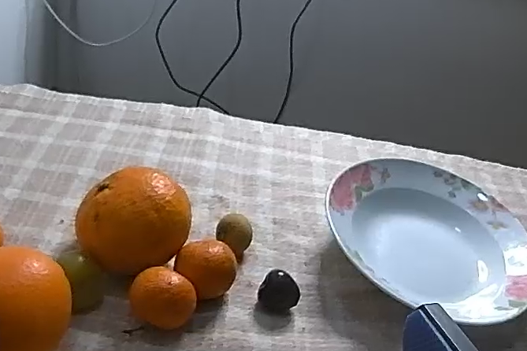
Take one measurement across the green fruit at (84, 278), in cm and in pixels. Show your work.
Actual size ≈ 3.5 cm
Edge pixels: (76, 251), (94, 307)
Apparent size = √((94 - 76)² + (307 - 251)²) = 59 px
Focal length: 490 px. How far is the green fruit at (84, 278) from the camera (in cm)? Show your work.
Distance = focal length × actual size / apparent size = 490 × 3.5 / 59 = 29.1 cm
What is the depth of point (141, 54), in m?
0.727
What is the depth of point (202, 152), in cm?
42.8
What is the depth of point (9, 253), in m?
0.230
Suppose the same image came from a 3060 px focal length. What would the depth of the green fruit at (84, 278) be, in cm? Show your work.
Distance = focal length × actual size / apparent size = 3060 × 3.5 / 59 = 181.5 cm
